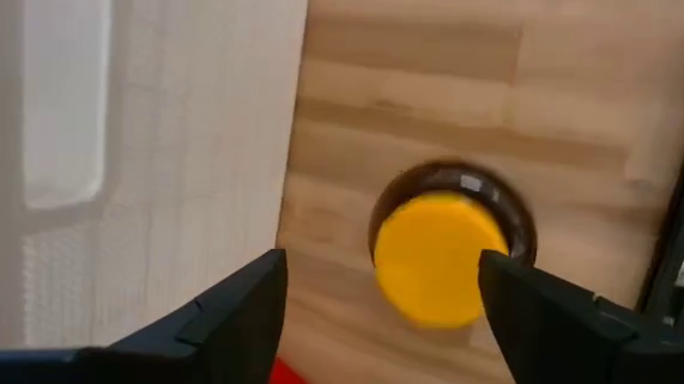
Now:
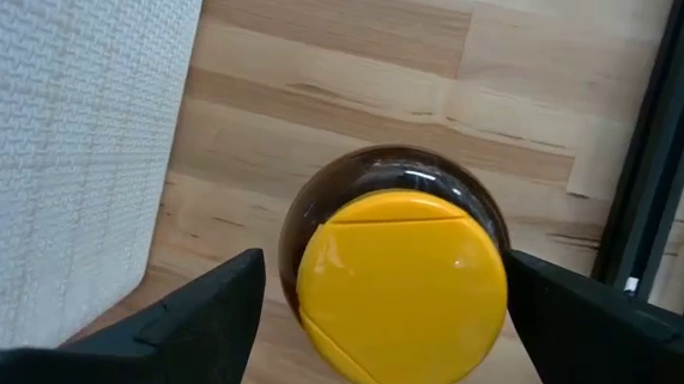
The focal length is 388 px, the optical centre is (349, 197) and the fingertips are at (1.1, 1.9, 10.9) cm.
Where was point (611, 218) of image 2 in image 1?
[672, 201]
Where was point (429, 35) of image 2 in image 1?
[485, 50]
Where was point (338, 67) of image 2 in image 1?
[410, 86]
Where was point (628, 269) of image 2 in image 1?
out of view
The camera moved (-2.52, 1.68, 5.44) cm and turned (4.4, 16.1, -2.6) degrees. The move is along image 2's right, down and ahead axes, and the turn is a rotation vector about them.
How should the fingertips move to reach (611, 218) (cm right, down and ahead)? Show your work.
Match in image 1: (672, 201)
Lens distortion: small
Corrected for the turn = (672, 201) rotated by (-4.4, -16.1, 2.6) degrees = (519, 238)
Disparity in x = 519 - 611 = -92 px
Pixels from centre = 519 - 349 = 170 px
Depth = (focal length * move right - pixels from centre * move ahead) / disparity = (388 * (-2.52) - 170 * 5.44) / (-92) = (-977.76 - 924.8) / (-92) = -1902.56 / (-92) = 20.7 cm
Right of the camera = (x - centre x) * depth / focal length = (611 - 349) * 20.7 / 388 = 14.0 cm
Down from the camera = (y - centre y) * depth / focal length = (218 - 197) * 20.7 / 388 = 1.1 cm
From the fingertips = (right, down, depth) - fingertips = (14.0, 1.1, 20.7) - (1.1, 1.9, 10.9) = (12.9, -0.8, 9.8) cm
If I closed now, would that point be between the fingertips? no
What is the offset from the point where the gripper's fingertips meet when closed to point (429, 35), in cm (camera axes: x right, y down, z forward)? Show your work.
Match in image 1: (485, 50)
Lens distortion: small
Corrected for the turn = (485, 50) rotated by (-4.4, -16.1, 2.6) degrees = (374, 94)
Disparity in y = 94 - 35 = 59 px
Pixels from centre = 94 - 197 = -103 px
Depth = (focal length * move down - pixels from centre * move ahead) / disparity = (388 * 1.68 - (-103) * 5.44) / 59 = (651.84 - (-560.32)) / 59 = 1212.16 / 59 = 20.5 cm
Right of the camera = (x - centre x) * depth / focal length = (429 - 349) * 20.5 / 388 = 4.2 cm
Down from the camera = (y - centre y) * depth / focal length = (35 - 197) * 20.5 / 388 = -8.6 cm
From the fingertips = (right, down, depth) - fingertips = (4.2, -8.6, 20.5) - (1.1, 1.9, 10.9) = (3.1, -10.5, 9.6) cm
If I closed now, would that point be between the fingertips? no
